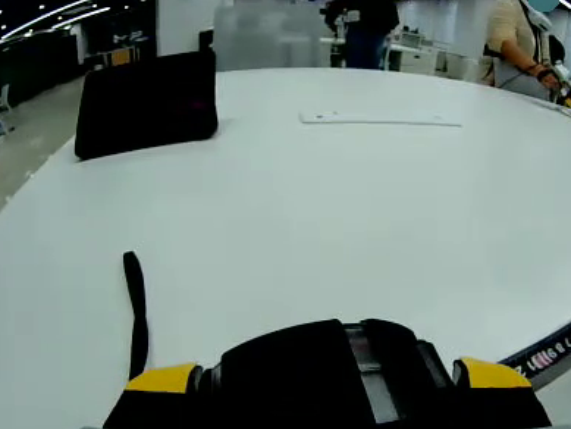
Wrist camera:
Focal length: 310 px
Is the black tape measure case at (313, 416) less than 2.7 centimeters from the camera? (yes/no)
No
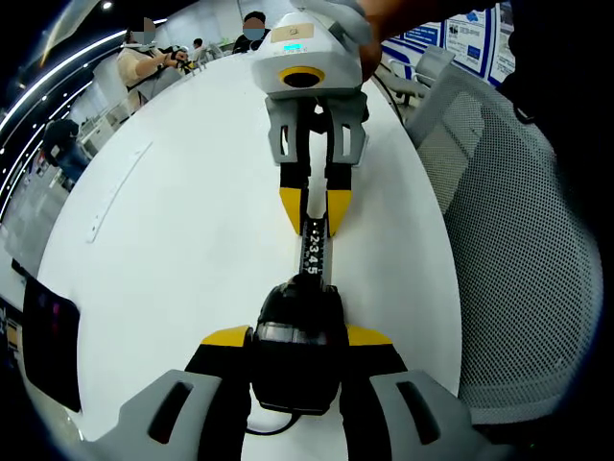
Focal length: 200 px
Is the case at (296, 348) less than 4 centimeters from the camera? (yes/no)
No
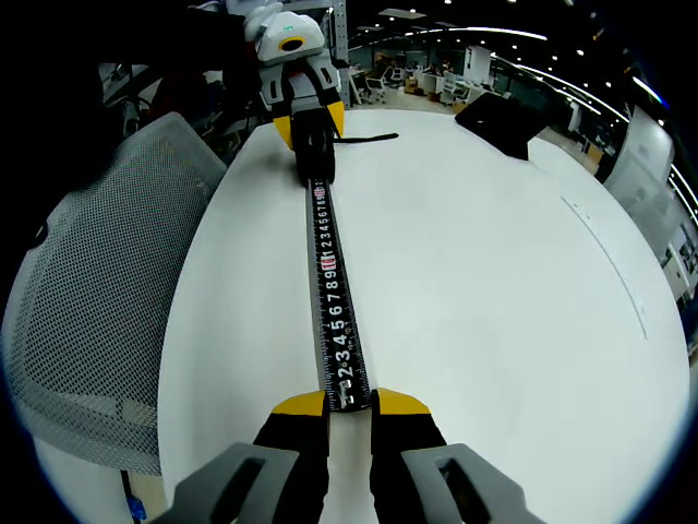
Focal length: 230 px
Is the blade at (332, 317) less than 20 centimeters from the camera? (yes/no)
Yes
